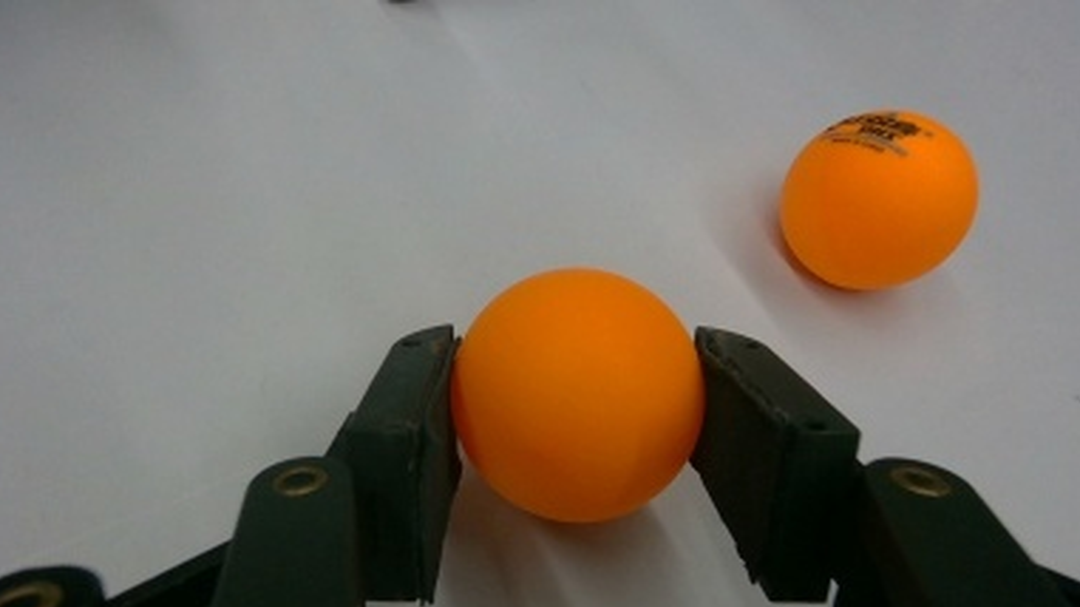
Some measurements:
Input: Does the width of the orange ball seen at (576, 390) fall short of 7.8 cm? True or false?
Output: True
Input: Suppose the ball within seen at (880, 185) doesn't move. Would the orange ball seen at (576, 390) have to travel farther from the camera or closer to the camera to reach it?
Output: Farther
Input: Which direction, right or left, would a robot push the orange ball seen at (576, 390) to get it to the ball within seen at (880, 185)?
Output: Right
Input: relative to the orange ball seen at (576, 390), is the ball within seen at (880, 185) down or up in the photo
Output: Up
